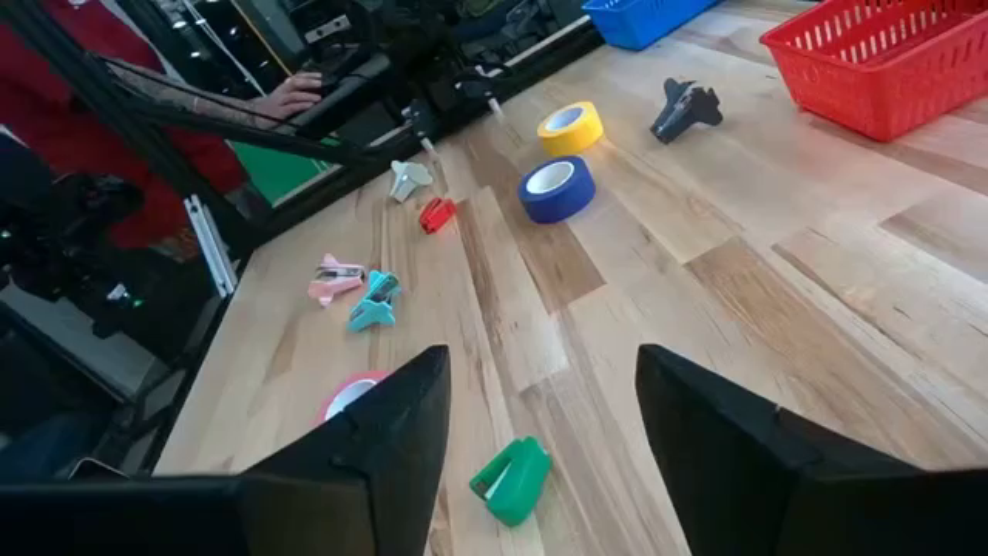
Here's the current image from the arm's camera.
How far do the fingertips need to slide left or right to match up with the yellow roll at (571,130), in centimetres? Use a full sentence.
The arm's lateral step to align the jaws with the yellow roll at (571,130) is 5.7 centimetres right.

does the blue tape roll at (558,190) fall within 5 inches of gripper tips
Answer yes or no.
no

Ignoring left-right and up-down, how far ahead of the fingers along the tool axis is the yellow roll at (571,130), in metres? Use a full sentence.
The forward distance from the fingertips along the approach axis to the yellow roll at (571,130) is 0.395 metres.

